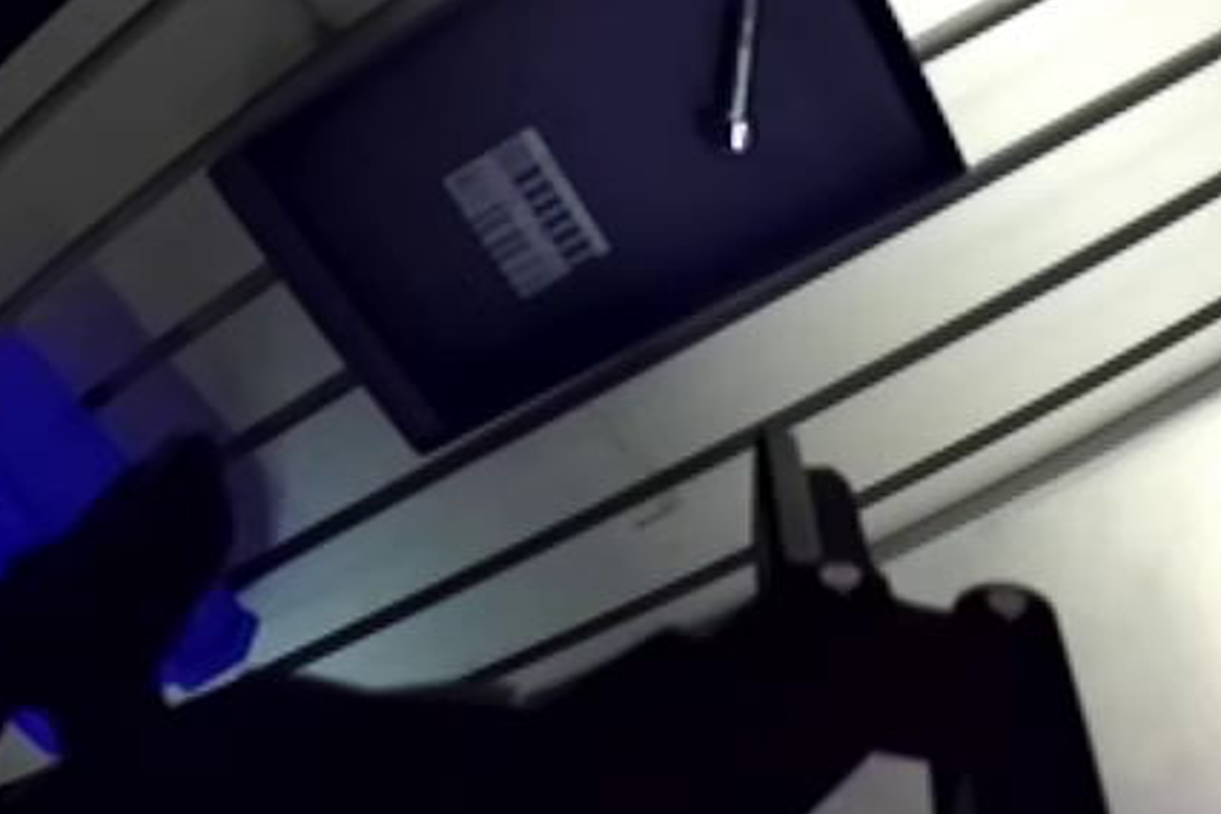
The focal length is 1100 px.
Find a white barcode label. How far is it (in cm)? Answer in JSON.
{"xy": [514, 193], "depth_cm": 35.8}
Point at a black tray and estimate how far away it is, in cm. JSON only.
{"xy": [560, 73], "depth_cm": 34.1}
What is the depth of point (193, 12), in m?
0.33
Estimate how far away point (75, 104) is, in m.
0.34
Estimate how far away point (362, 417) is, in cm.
40.5
